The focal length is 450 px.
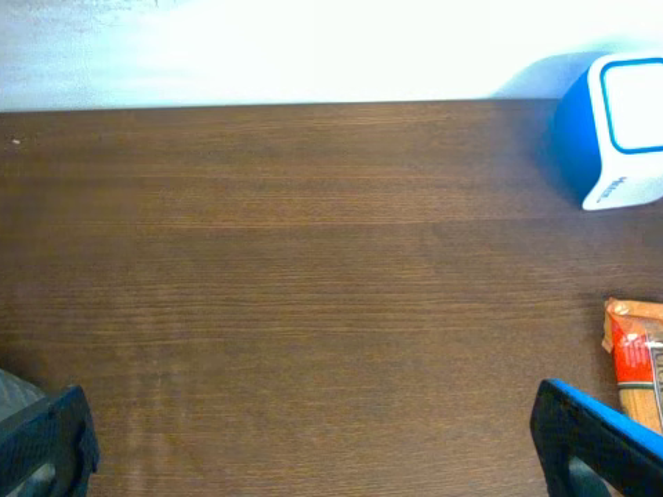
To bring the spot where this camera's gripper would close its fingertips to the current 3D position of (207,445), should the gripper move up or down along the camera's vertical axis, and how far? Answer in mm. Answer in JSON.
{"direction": "down", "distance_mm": 121}

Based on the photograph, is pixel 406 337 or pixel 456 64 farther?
pixel 456 64

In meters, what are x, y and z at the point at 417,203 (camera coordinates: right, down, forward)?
(0.084, -0.044, 0.442)

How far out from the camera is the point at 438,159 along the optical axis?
464 millimetres

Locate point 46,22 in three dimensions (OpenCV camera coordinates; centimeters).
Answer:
(-25.1, -19.9, 38.3)

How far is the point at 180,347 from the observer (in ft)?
1.241

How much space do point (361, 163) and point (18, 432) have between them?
411 millimetres

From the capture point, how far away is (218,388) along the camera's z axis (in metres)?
0.366

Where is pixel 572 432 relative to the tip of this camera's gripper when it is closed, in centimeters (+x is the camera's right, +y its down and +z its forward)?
(4.7, -0.1, -1.4)

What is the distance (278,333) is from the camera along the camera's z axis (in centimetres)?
38.6

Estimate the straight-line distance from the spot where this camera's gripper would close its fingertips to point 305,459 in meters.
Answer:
0.284

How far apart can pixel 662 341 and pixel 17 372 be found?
0.534 m

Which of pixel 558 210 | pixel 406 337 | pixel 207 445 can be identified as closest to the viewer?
pixel 207 445

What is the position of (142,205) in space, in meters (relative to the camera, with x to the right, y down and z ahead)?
(-0.184, -0.042, 0.431)

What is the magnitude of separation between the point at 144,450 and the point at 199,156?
27.6 centimetres

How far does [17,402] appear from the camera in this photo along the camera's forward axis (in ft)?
0.909

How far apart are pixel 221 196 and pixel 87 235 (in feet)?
0.430

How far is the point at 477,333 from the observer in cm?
39.3

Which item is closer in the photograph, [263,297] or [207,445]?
[207,445]

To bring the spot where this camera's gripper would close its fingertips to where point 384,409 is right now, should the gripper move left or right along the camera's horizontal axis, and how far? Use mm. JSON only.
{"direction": "right", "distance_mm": 47}

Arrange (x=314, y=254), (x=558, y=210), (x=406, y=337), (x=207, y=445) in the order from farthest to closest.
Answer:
(x=558, y=210), (x=314, y=254), (x=406, y=337), (x=207, y=445)

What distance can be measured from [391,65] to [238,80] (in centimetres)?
15.6

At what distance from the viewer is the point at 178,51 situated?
419mm

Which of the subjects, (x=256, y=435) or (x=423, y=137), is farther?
(x=423, y=137)

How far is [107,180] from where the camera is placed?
1.444 ft

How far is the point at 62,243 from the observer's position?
412 millimetres

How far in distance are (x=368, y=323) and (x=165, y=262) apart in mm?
193
